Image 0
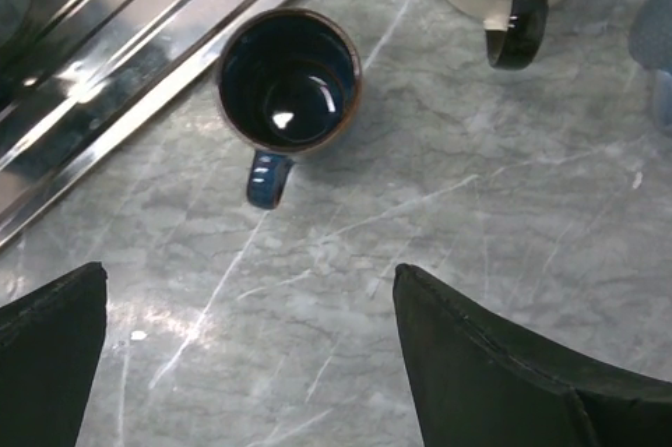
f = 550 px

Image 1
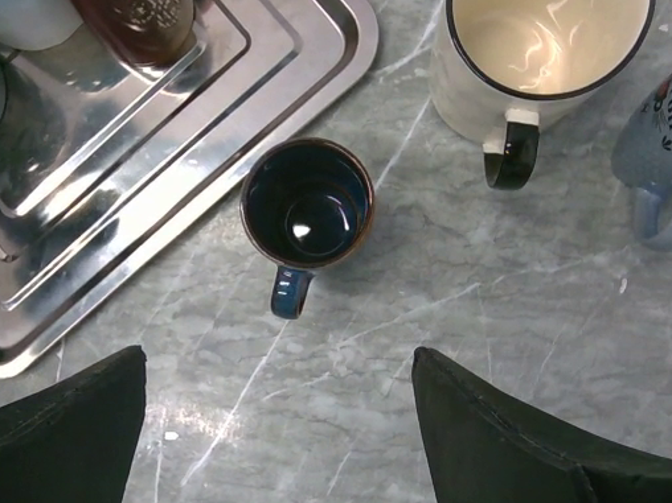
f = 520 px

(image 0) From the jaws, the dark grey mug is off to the right as seen in the photo.
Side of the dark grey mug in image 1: right.
